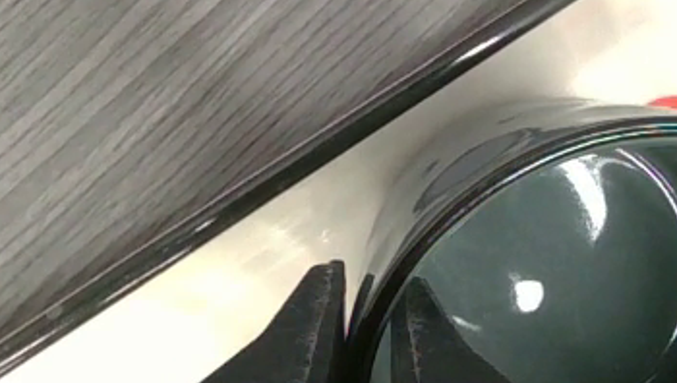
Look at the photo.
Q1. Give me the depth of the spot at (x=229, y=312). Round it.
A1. The depth is 0.20 m.

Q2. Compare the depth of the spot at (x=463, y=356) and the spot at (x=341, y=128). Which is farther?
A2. It would be the spot at (x=341, y=128).

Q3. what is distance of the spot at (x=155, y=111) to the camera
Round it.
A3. The camera is 0.20 m from the spot at (x=155, y=111).

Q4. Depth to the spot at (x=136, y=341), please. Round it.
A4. It's 0.20 m away.

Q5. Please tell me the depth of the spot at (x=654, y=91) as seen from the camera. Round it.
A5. About 0.20 m.

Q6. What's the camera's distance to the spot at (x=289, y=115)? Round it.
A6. 0.20 m from the camera.

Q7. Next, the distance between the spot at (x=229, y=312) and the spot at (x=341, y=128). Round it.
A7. They're about 0.05 m apart.

